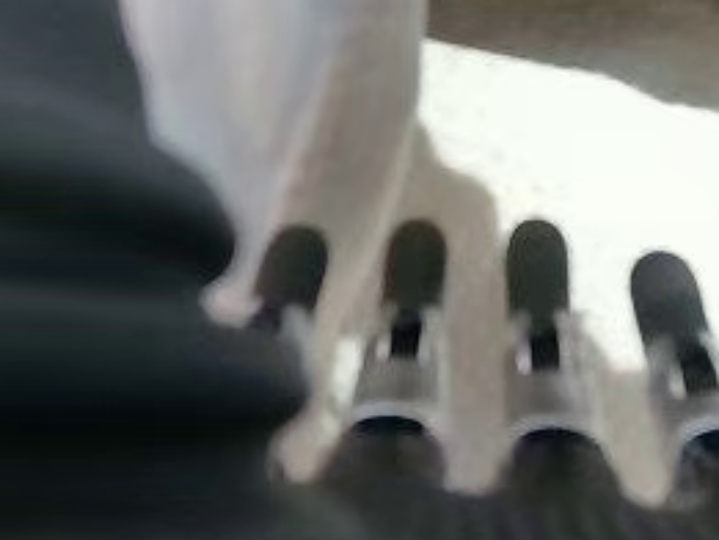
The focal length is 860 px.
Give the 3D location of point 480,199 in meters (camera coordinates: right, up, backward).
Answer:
(0.041, 0.024, -0.284)

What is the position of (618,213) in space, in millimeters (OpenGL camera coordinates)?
(91, 20, -296)

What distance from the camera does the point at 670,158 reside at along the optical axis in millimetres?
304

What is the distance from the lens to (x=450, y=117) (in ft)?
0.942

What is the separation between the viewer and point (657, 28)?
1.024 ft

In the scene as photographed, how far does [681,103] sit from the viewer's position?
1.009 ft

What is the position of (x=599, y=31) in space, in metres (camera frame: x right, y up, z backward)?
(0.090, 0.089, -0.307)

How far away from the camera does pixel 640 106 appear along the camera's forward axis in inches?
11.94

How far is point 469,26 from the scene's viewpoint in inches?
11.73

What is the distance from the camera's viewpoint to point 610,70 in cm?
30.4

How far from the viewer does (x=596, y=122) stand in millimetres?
298

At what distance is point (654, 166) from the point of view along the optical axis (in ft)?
0.989
